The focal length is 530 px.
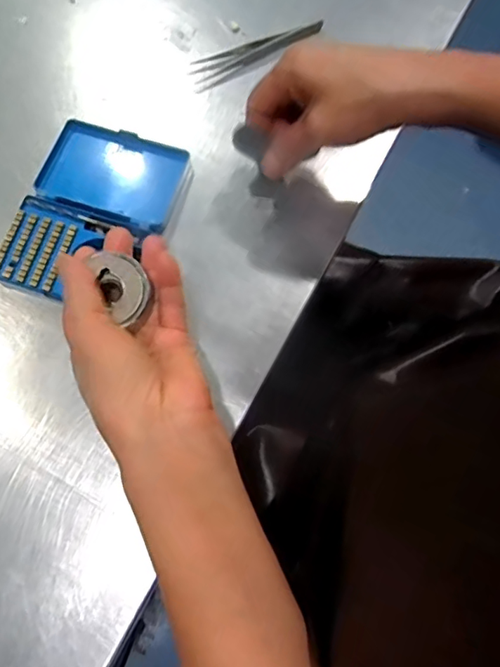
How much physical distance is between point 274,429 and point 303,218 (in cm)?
21.4

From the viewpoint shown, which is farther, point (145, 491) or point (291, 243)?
point (291, 243)

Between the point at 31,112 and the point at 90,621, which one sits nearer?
the point at 90,621

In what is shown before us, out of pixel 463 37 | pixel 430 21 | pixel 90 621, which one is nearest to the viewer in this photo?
pixel 90 621

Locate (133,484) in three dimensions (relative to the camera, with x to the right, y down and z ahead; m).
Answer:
(-0.059, 0.076, 0.263)

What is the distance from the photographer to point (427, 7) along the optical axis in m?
0.47

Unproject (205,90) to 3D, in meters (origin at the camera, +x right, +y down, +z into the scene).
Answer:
(-0.038, -0.203, 0.450)

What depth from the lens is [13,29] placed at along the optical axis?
0.46 metres

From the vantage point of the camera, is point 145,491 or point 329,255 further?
point 329,255

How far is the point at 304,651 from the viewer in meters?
0.28

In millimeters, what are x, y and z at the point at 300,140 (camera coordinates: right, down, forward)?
(31, -120, 337)

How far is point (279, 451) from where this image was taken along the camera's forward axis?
51.8 centimetres

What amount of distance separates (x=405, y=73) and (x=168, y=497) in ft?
0.88

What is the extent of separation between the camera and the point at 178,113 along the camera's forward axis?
44.5cm

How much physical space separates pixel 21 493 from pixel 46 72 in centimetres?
34.6

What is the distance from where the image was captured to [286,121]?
36.6 centimetres

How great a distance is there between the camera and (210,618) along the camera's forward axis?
0.854ft

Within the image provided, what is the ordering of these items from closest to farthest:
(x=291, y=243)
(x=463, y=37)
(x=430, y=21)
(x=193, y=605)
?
(x=193, y=605)
(x=291, y=243)
(x=430, y=21)
(x=463, y=37)

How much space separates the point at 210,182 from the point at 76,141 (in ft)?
0.36

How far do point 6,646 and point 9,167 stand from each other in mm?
354

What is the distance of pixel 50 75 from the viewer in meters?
0.45

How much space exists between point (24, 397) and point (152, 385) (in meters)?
0.15

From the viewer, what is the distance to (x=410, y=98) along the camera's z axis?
0.31 m
